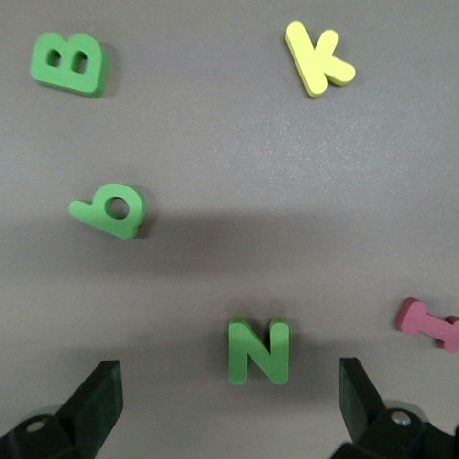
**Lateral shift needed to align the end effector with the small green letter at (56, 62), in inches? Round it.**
3 left

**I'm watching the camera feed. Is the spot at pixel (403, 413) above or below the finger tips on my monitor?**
below

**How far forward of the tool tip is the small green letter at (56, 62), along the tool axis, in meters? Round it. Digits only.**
0.02

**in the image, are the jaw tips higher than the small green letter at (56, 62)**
no

